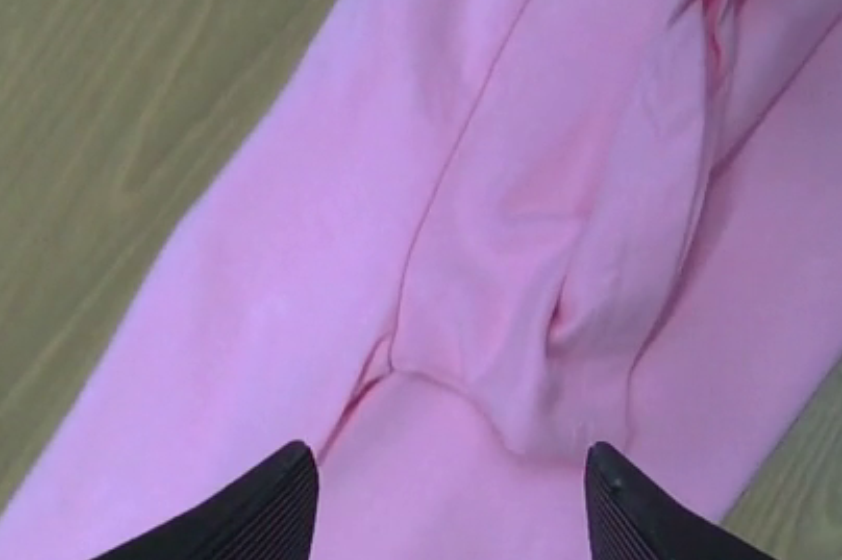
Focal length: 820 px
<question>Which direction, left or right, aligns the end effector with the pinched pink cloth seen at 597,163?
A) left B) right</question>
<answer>B)</answer>
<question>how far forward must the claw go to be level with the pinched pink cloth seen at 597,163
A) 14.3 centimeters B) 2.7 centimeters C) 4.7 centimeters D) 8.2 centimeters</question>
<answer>A)</answer>
